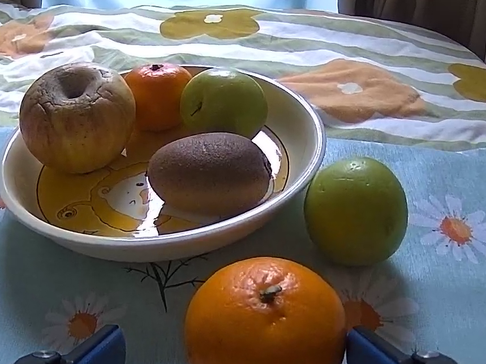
Prompt: the green round apple-like fruit how wide
A rough figure will do.
Response: 5cm

Prompt: Let me check the distance from the green round apple-like fruit near (355, 211) to the stem near (270, 294). A rough figure will do.
Response: 7cm

